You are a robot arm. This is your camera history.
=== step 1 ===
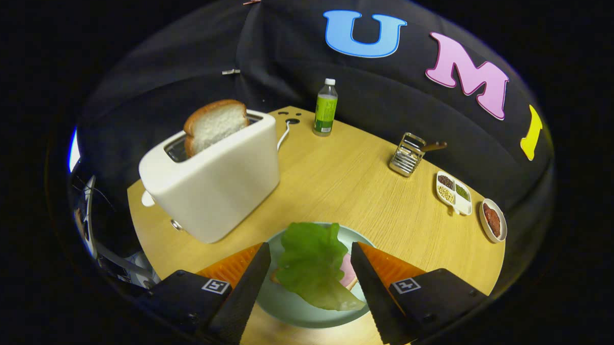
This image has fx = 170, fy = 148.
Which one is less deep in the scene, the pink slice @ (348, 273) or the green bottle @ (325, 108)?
The pink slice.
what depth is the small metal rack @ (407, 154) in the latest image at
394 mm.
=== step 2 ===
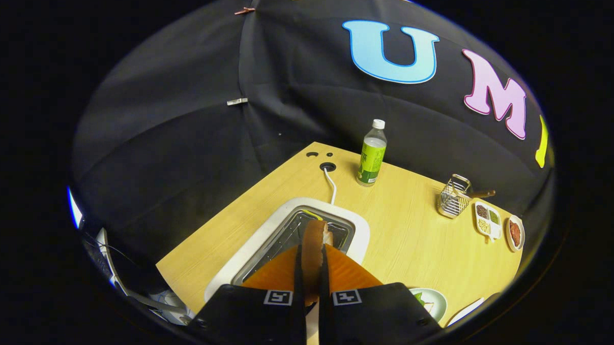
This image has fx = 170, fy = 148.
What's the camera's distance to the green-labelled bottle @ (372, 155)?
411 mm.
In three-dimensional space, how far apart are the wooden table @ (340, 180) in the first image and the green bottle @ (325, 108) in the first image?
258 mm.
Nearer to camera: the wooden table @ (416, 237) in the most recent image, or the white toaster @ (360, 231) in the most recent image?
The white toaster.
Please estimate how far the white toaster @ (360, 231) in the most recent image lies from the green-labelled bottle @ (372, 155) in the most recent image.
296 mm.
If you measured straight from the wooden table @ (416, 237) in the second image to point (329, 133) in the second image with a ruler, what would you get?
553 mm.
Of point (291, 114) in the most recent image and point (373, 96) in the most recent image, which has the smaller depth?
Point (373, 96) in the most recent image.
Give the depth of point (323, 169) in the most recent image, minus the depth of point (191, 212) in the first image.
383 mm.
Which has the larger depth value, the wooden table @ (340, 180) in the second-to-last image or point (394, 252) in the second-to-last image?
The wooden table @ (340, 180) in the second-to-last image.
